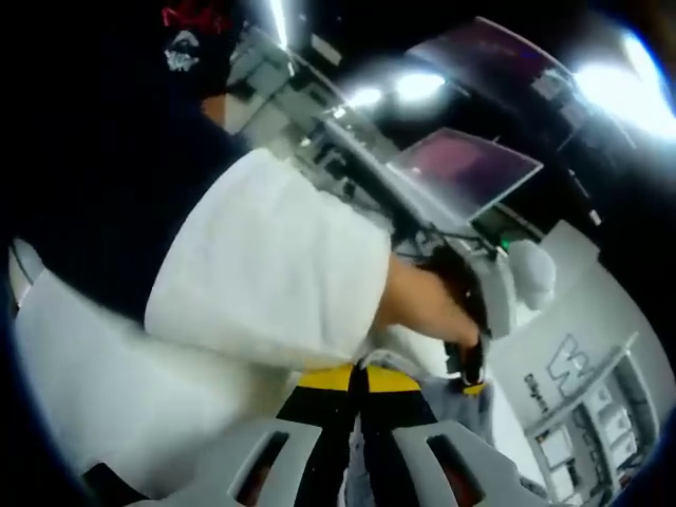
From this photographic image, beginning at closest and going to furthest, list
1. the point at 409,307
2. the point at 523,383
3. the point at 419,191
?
1. the point at 409,307
2. the point at 419,191
3. the point at 523,383

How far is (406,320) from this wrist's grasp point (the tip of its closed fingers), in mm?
43

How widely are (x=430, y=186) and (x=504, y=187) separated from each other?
0.151 metres

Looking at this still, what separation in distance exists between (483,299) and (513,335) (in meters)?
2.501

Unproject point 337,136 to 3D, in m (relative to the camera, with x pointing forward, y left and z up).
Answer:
(0.208, 0.016, 0.132)

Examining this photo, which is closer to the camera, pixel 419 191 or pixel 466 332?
pixel 466 332

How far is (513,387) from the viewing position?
1666 millimetres

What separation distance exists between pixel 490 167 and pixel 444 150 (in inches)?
5.93

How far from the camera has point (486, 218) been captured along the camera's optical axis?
347.4cm

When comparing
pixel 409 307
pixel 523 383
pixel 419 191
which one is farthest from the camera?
pixel 523 383

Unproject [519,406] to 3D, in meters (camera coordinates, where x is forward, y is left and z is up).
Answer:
(1.488, -1.747, -1.508)

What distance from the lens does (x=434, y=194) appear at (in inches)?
15.24

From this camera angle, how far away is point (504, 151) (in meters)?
0.336

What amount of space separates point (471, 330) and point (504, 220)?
3995mm

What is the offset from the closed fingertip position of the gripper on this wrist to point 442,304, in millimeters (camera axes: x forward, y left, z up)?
(30, -56, 24)

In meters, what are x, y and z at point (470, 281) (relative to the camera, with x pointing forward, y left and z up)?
(0.181, -0.105, -0.017)

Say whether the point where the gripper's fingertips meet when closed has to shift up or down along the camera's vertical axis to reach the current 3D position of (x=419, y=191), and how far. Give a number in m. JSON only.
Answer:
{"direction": "up", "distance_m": 0.196}

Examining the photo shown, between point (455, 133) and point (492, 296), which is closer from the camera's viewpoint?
point (492, 296)

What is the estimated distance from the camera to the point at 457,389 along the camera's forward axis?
207 millimetres

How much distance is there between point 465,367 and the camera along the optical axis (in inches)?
7.09

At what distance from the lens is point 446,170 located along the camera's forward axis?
0.406m

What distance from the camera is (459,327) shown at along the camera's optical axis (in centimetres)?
15.7

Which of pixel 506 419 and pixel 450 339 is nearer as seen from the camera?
pixel 450 339

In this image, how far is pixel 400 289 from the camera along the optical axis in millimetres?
148

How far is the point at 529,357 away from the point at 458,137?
2.454 metres

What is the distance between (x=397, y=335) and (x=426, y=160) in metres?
0.405
